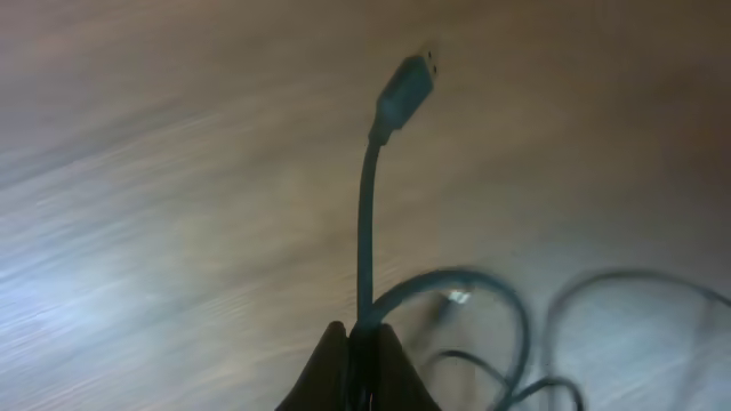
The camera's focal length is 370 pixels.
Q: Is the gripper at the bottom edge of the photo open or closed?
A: It looks closed, with its dark fingers pinched together.
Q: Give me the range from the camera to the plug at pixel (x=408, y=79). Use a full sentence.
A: Looking through the camera, the plug at pixel (x=408, y=79) is about 22.4 cm away.
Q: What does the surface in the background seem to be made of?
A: It seems to be made of wood or a wood-look material, though it is blurry.
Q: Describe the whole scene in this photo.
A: A dark gripper at the bottom edge holds a dark cable, with one connector end sticking up near the top middle. More of the cable loops around at the lower right, where another blurry end with a bright tip can be seen. The background is a blurry brownish surface with a pale bluish shine on the left.
